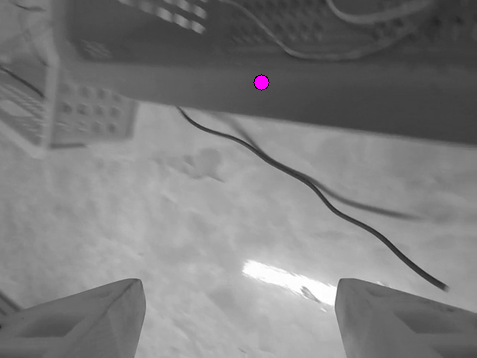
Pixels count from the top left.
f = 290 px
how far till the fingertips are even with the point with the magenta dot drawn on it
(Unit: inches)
1.2 in or so.
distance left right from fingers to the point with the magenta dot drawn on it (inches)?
It's 0.3 in right.
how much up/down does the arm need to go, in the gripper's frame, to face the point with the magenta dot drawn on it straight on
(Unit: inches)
You need 2.4 in up.
